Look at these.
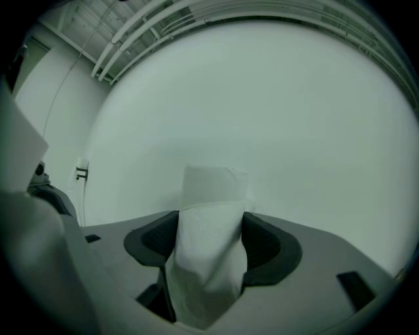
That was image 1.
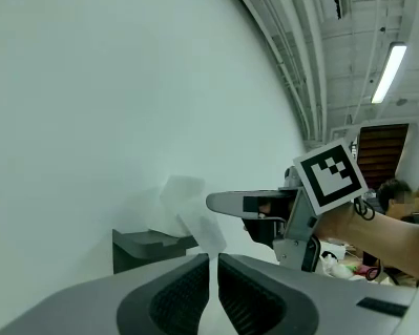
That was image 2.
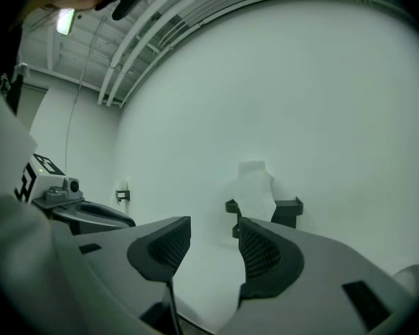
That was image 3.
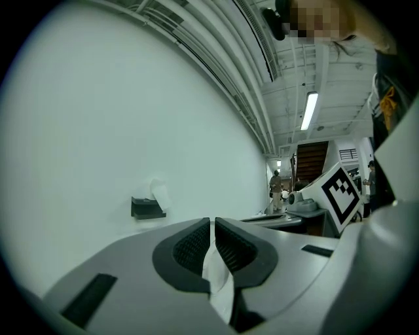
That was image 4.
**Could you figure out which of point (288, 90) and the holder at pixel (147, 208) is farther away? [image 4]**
Point (288, 90).

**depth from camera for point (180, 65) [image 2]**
~38.5 centimeters.

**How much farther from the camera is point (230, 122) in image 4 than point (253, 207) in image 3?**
122.0 centimeters.

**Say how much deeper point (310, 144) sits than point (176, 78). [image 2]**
~323.7 centimeters.

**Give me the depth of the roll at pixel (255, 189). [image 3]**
~20.3 centimeters.

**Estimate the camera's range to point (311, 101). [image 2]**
~194.6 centimeters.

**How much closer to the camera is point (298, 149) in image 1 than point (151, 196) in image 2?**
16.2 centimeters.

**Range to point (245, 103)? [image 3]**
~33.7 centimeters.

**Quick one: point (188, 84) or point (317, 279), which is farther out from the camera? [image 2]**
Point (188, 84).

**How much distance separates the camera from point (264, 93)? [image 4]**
~153.9 centimeters.

